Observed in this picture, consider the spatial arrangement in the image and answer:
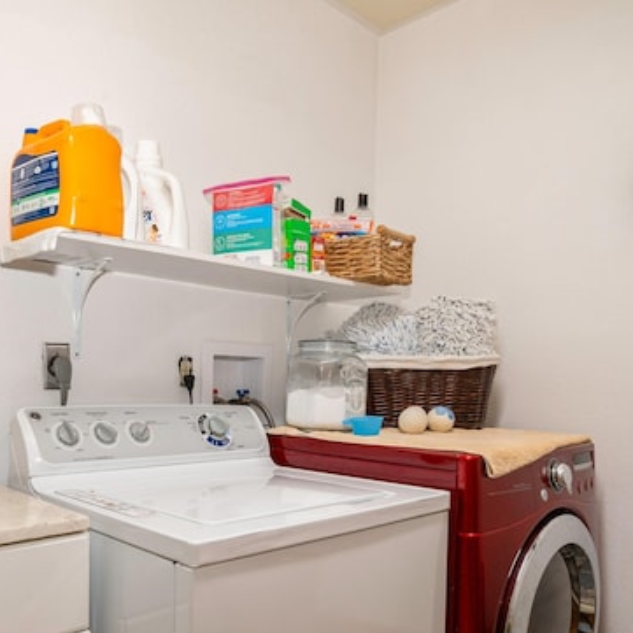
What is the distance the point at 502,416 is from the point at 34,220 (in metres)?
1.74

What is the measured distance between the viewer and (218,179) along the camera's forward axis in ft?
6.91

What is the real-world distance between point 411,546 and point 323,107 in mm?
1823

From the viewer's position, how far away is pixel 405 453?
150 centimetres

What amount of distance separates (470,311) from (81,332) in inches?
46.6

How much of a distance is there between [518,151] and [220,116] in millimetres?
1080

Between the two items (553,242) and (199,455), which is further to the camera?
(553,242)

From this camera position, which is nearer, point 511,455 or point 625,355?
point 511,455

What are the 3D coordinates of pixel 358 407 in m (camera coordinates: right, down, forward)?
(0.12, 0.29, 1.95)

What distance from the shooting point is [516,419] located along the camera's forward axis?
232 cm

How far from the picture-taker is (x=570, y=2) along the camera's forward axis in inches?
94.5

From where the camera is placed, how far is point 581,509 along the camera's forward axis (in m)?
1.83

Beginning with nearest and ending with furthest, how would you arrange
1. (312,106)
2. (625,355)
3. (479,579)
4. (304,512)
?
(304,512) → (479,579) → (625,355) → (312,106)

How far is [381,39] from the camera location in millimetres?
2887

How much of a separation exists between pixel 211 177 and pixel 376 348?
77cm

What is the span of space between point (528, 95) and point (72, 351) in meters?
1.83

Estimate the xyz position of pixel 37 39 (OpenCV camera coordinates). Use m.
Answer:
(-0.74, -0.72, 1.66)

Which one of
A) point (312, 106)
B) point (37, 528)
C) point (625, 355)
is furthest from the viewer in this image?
point (312, 106)

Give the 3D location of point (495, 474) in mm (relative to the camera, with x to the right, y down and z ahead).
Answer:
(393, 359, 1436)

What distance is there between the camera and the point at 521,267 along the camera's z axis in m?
2.39

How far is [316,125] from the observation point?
8.31 feet

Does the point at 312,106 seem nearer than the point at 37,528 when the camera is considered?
No

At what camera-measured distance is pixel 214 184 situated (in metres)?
2.09
